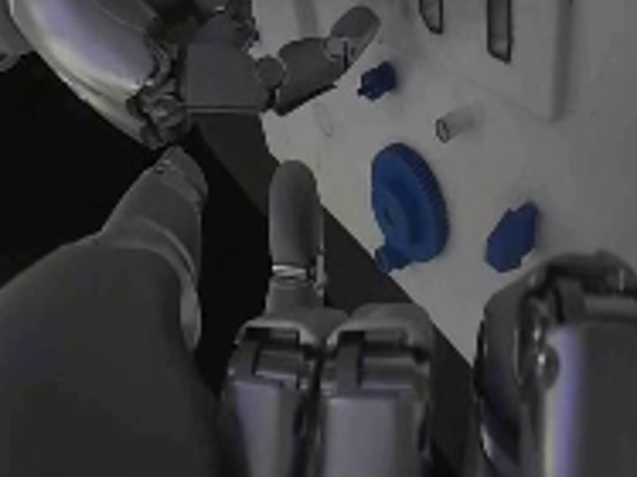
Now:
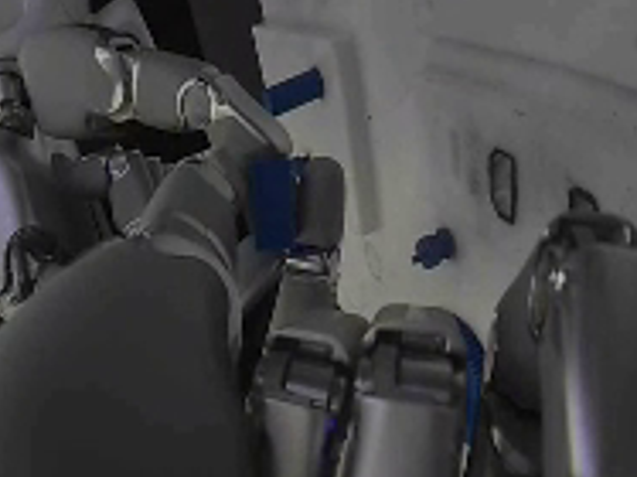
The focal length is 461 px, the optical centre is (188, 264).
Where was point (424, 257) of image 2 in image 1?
[368, 89]
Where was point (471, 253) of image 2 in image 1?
[410, 78]
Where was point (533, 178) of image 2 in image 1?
out of view
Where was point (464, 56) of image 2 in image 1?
out of view
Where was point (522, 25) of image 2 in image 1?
out of view
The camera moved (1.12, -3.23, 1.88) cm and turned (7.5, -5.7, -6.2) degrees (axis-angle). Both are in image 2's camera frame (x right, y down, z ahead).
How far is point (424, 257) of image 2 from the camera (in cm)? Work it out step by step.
Same point in image 1: (368, 89)
Lens distortion: too large to triangulate
Depth by eye ≈ 21.3 cm
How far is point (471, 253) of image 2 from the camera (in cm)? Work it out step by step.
Same point in image 1: (410, 78)
Lens distortion: too large to triangulate
Depth by eye ≈ 19.5 cm
